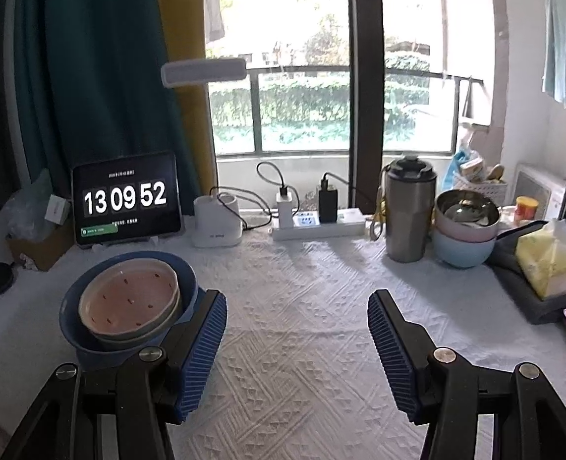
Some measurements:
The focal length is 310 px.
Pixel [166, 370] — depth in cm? about 7.7cm
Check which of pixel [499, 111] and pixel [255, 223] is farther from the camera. pixel [499, 111]
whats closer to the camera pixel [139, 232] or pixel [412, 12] pixel [139, 232]
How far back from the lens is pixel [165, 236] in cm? about 60.1cm
